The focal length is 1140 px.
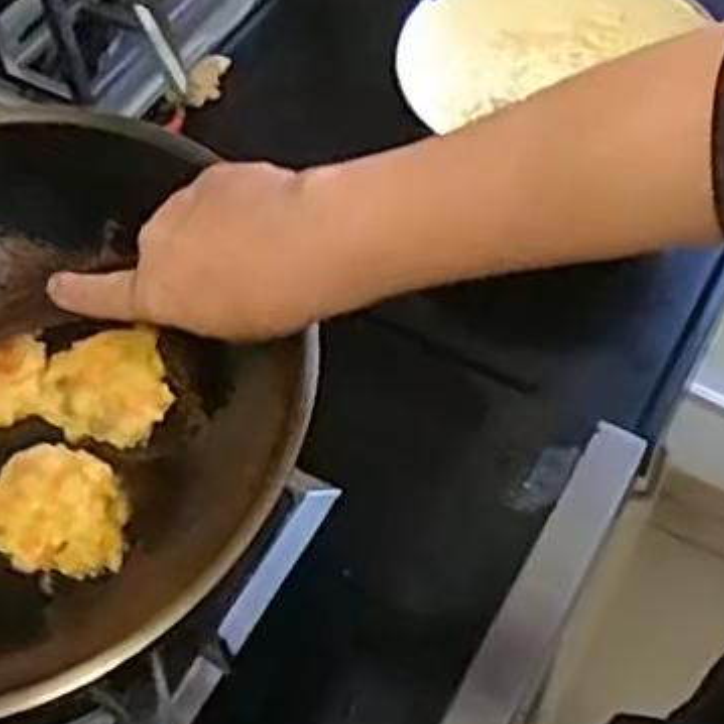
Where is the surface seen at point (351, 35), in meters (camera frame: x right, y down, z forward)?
(-0.010, -0.281, 0.962)

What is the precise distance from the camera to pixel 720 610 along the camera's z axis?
1.407 metres

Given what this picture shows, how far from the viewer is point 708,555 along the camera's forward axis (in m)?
1.407

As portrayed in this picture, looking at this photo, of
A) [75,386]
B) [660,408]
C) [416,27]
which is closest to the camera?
[75,386]

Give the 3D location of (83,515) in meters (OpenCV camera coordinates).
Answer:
(-0.136, 0.074, 0.553)

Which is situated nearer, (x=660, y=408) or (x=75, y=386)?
(x=75, y=386)

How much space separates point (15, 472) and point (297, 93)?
1.681ft

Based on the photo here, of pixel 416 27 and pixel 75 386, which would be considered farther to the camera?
pixel 416 27

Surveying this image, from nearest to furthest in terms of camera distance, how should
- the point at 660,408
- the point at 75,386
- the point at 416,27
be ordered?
the point at 75,386 → the point at 416,27 → the point at 660,408

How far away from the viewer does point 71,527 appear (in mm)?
548

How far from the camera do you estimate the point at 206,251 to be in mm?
457

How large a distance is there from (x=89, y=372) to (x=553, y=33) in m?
0.398

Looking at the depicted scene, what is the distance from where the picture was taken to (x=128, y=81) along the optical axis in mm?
789

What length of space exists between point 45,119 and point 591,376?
42.8cm

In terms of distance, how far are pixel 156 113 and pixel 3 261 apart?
0.230m

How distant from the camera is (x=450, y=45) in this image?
743mm

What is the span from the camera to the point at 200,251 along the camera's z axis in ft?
1.506

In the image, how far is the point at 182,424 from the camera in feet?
1.959

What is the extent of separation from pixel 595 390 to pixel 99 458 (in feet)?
1.271

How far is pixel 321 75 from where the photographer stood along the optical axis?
3.198ft

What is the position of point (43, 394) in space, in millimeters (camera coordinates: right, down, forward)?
(-170, 17, 599)

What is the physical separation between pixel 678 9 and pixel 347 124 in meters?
0.335
